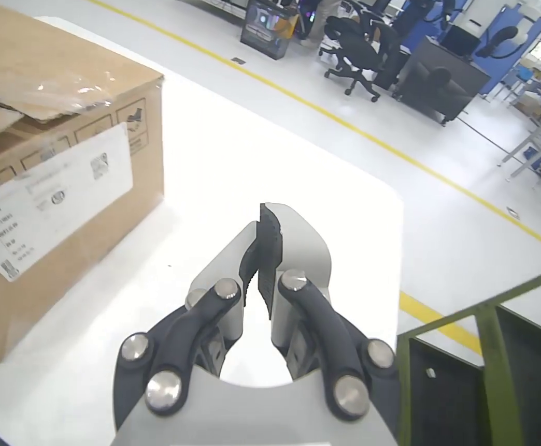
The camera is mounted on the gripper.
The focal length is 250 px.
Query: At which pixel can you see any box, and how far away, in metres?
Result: [29, 165], 0.15 meters
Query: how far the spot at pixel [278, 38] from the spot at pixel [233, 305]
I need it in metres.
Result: 3.08
